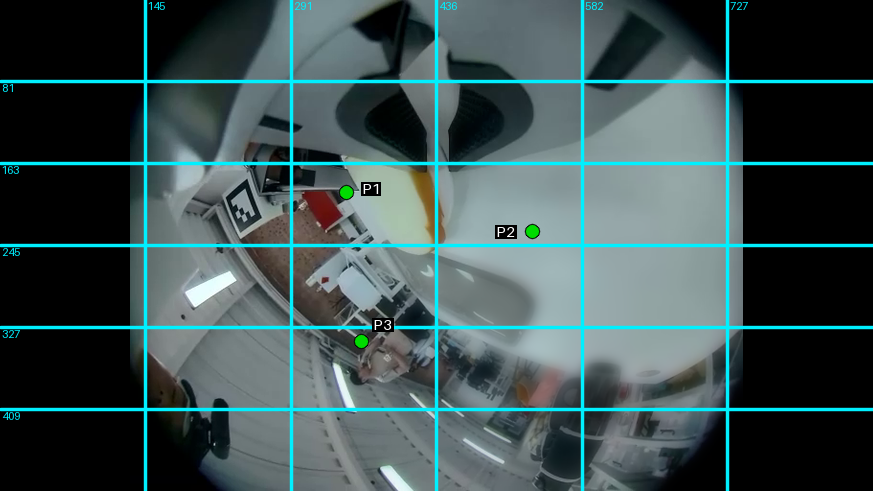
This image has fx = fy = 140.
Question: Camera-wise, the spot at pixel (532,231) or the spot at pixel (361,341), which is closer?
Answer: It looks like the spot at pixel (532,231) is nearer.

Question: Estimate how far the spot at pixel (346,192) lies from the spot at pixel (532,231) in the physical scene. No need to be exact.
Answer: ~431 millimetres

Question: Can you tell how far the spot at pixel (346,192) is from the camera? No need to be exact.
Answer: Depth: 349 millimetres.

